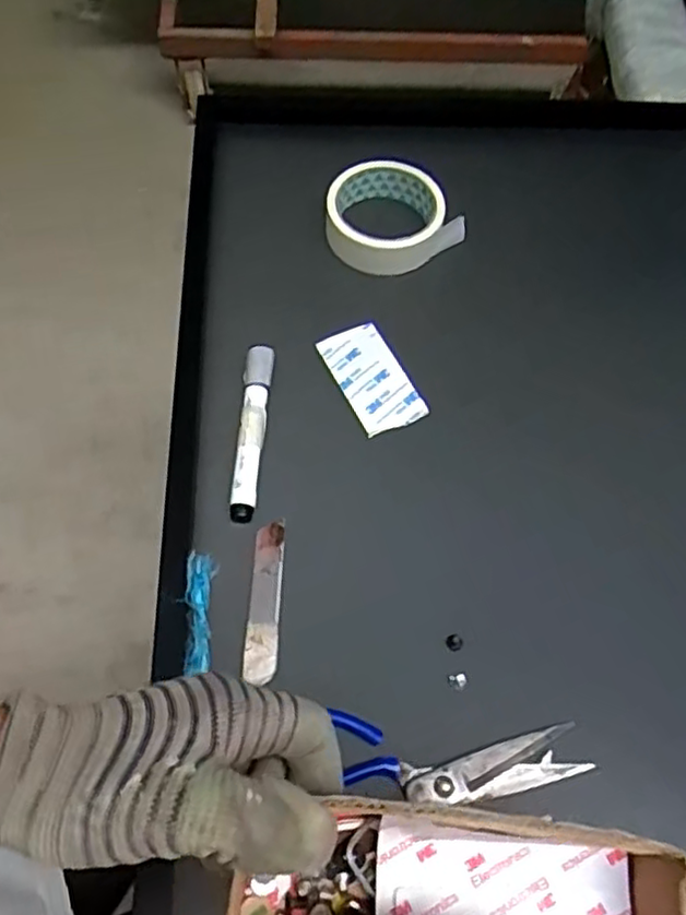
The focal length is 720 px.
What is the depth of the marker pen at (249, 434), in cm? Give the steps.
Edge pixels: (261, 344), (240, 524)
Physical span across the line of sight ≈ 12.4 cm
Span in pixels = √((261 - 240)² + (524 - 344)²) = 181 px
Depth = focal length × physical span / span in pixels = 720 × 12.4 / 181 = 49.3 cm
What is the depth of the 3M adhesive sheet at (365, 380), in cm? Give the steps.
Edge pixels: (343, 331), (401, 428)
Physical span across the line of sight ≈ 8.4 cm
Span in pixels = √((401 - 343)² + (428 - 331)²) = 113 px
Depth = focal length × physical span / span in pixels = 720 × 8.4 / 113 = 53.5 cm
